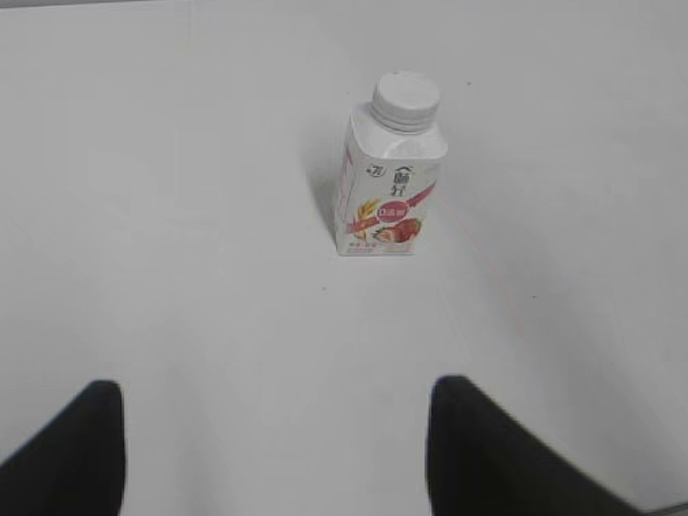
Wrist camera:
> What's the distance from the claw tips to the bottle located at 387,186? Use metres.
0.295
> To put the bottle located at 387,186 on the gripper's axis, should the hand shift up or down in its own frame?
down
